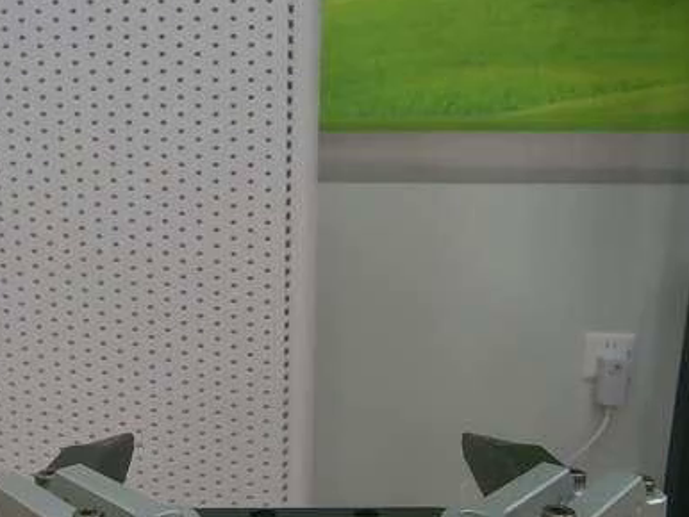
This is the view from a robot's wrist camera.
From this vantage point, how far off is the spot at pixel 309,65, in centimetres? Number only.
67.6

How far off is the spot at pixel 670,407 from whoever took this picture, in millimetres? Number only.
1290

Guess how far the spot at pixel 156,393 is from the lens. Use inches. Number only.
28.1

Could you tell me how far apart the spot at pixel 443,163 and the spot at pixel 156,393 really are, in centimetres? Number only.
67.8

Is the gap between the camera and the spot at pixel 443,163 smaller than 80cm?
No.

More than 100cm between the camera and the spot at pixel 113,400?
No.

